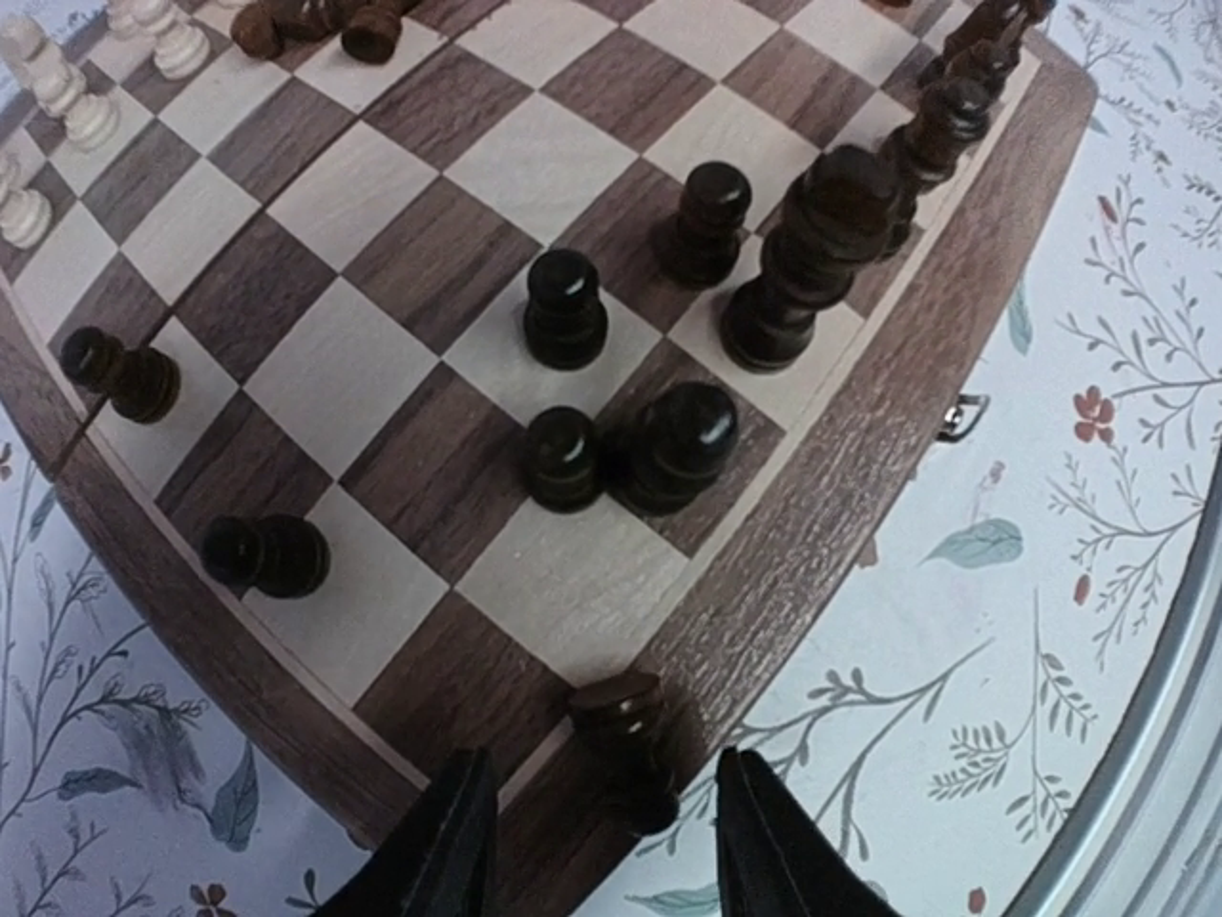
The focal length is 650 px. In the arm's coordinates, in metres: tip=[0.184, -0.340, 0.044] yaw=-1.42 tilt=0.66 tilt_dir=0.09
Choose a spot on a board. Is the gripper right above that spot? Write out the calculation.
Board: at (316, 224)
Spot straight below the gripper: (606, 767)
Offset right in the image ~ -0.062 m
Offset up in the image ~ 0.105 m
Image right, in the arm's axes = (cos(yaw), sin(yaw)) = (cos(-1.42), sin(-1.42)) = (0.150, -0.989)
Image up, in the arm's axes = (-sin(yaw), cos(yaw)) = (0.989, 0.150)
Move = offset right * image right + offset up * image up = -0.062 * (0.150, -0.989) + 0.105 * (0.989, 0.150) = (0.095, 0.077) m
Goal = tip + move = (0.184, -0.340) + (0.095, 0.077) = (0.279, -0.263) m
Length of the move = sqrt(0.095**2 + 0.077**2) = 0.122 m
Lined up (within 0.02 m)? 0.122 >= 0.02, so no
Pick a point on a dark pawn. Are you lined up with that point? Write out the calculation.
Dark pawn: at (142, 381)
Spot straight below the gripper: (606, 767)
Offset right in the image ~ -0.092 m
Offset up in the image ~ 0.067 m
Image right, in the arm's axes = (cos(yaw), sin(yaw)) = (cos(-1.42), sin(-1.42)) = (0.150, -0.989)
Image up, in the arm's axes = (-sin(yaw), cos(yaw)) = (0.989, 0.150)
Move = offset right * image right + offset up * image up = -0.092 * (0.150, -0.989) + 0.067 * (0.989, 0.150) = (0.052, 0.101) m
Goal = tip + move = (0.184, -0.340) + (0.052, 0.101) = (0.236, -0.239) m
Length of the move = sqrt(0.052**2 + 0.101**2) = 0.114 m
Lined up (within 0.02 m)? 0.114 >= 0.02, so no
